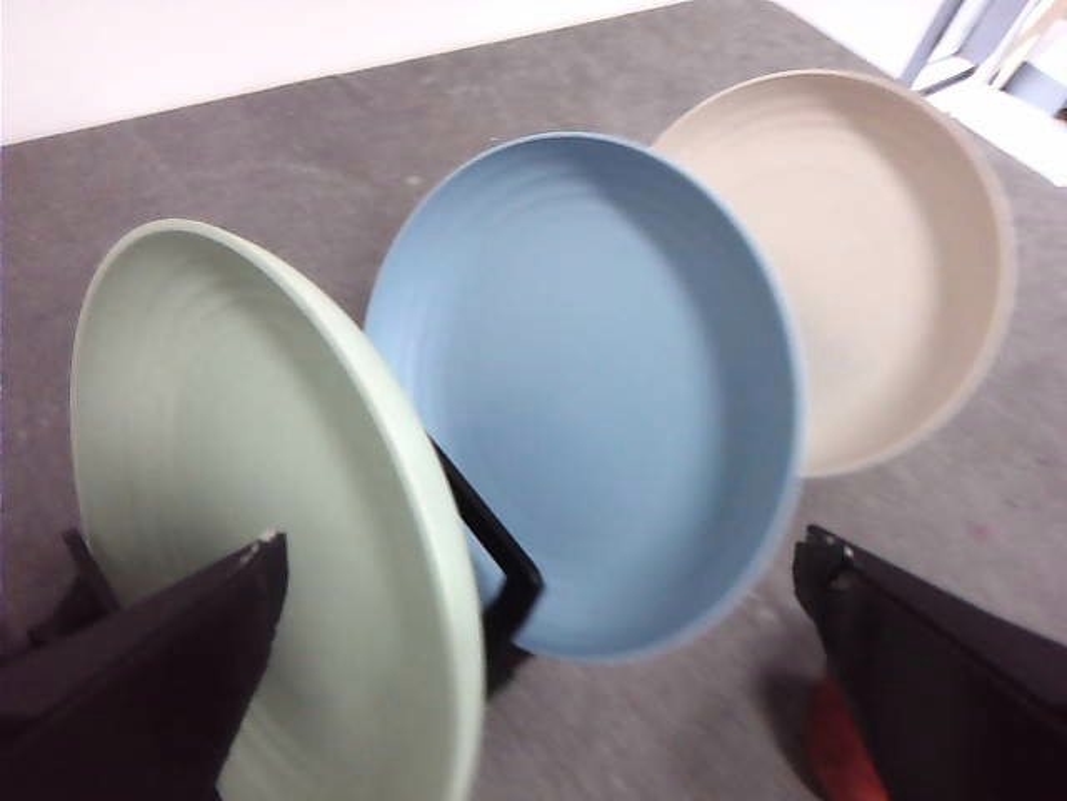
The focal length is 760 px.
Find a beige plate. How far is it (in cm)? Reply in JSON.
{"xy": [851, 251], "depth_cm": 39.0}
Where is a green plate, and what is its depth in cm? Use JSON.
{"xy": [234, 468], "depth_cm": 25.2}
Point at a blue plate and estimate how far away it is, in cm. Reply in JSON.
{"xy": [584, 384], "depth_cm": 31.4}
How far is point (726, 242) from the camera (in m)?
0.267
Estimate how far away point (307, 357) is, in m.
0.216
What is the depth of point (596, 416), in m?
0.310
